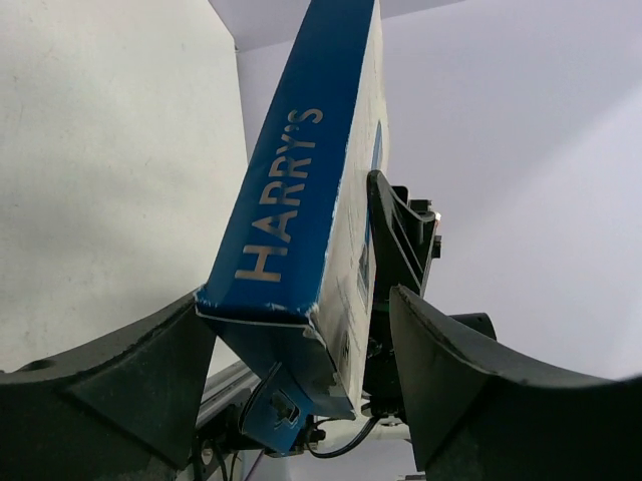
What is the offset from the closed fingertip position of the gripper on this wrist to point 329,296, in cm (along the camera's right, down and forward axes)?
(0.8, -0.3, -4.2)

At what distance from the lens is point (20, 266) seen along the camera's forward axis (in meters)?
0.298

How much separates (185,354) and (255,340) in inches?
0.83

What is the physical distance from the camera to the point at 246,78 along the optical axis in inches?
38.00

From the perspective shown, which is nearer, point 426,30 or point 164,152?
point 164,152

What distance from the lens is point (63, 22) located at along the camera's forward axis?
1.238 ft

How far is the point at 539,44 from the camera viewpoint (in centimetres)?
84.2

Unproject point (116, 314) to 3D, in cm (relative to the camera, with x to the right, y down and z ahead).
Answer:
(-20.4, 7.0, 39.6)

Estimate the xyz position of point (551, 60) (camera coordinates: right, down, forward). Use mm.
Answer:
(498, -396, 836)

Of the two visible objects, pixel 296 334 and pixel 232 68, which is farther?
pixel 232 68

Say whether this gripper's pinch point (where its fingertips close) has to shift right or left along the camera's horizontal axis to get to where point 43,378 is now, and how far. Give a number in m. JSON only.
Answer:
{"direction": "left", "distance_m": 0.038}

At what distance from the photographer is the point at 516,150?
840 millimetres

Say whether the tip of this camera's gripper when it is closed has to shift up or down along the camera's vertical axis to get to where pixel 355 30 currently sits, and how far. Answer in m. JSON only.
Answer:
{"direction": "up", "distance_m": 0.108}

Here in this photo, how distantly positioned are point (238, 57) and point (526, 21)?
665 millimetres

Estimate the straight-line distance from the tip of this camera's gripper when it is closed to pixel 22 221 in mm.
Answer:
278

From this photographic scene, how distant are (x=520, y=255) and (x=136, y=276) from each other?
73.9 centimetres

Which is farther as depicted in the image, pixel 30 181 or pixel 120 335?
pixel 30 181

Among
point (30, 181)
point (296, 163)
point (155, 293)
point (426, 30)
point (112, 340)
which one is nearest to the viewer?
point (112, 340)

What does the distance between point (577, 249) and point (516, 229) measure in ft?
0.415

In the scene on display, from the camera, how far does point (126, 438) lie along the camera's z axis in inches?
3.07

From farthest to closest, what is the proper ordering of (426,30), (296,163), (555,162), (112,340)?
(426,30) > (555,162) > (296,163) > (112,340)

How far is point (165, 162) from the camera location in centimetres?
52.7

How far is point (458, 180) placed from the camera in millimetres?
858

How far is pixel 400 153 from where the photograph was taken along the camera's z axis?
88.5 cm

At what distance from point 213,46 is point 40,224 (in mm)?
571

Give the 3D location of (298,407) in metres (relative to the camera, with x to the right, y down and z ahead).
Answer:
(-0.007, 0.059, 0.143)

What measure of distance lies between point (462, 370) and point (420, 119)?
0.886 meters
